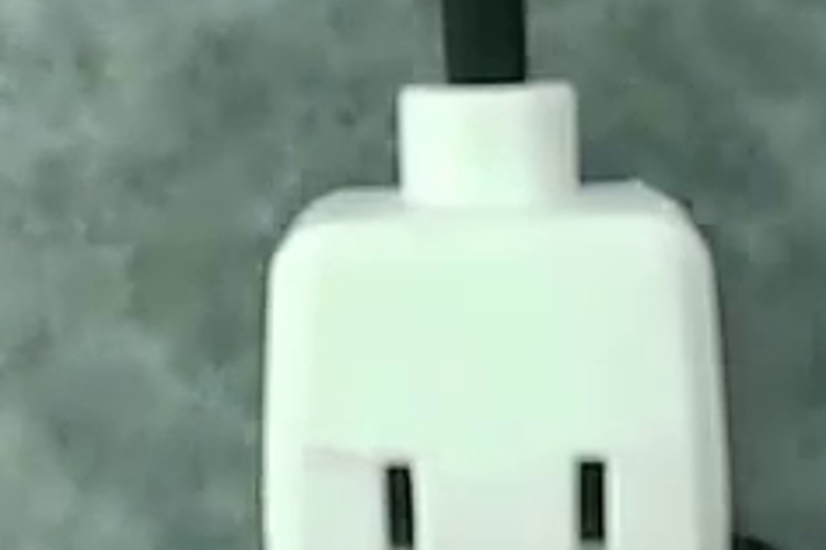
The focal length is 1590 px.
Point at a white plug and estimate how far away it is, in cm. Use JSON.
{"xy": [498, 404], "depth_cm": 9.0}
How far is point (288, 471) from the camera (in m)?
0.09
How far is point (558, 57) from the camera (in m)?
0.10
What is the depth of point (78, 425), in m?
0.11
